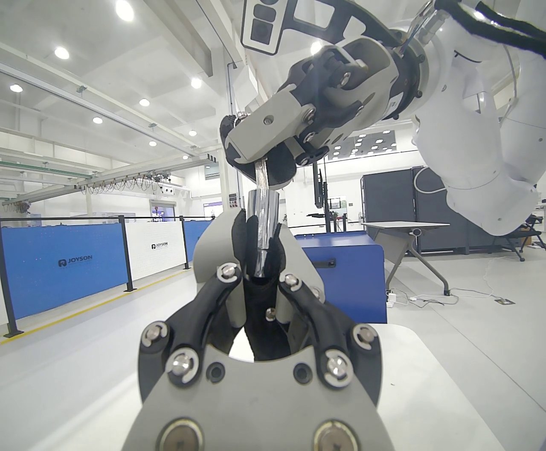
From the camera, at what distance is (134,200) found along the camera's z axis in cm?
581.1

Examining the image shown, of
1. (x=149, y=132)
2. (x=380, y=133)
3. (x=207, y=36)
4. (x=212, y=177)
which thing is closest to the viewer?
(x=207, y=36)

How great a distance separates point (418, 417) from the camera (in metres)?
0.271

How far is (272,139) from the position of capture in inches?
4.79

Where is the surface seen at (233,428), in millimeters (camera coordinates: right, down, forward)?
(-7, 48, 47)

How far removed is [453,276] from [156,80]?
5988 millimetres

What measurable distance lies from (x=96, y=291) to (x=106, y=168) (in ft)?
14.052

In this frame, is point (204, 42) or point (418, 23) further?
point (204, 42)

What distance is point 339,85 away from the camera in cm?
11.6

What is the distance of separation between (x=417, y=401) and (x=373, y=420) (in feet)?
1.324

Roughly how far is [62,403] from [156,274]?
10.830ft

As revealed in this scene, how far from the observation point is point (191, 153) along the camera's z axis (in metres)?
5.671

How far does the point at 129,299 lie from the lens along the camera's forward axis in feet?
9.304

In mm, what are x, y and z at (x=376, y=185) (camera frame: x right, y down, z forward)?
(2316, -866, 4022)

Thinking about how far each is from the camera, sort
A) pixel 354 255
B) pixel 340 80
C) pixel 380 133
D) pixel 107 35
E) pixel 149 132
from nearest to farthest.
1. pixel 340 80
2. pixel 354 255
3. pixel 107 35
4. pixel 149 132
5. pixel 380 133

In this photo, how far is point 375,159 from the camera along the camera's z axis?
535.9 cm

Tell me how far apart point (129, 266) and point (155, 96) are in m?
3.635

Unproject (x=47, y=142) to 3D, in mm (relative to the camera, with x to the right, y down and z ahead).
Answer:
(-5073, -2060, 4434)

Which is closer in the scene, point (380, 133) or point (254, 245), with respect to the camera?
point (254, 245)

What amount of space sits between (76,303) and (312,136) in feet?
12.267

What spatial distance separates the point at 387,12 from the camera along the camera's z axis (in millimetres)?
2470

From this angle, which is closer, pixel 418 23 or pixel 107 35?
pixel 418 23

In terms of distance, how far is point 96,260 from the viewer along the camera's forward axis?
2.935 m
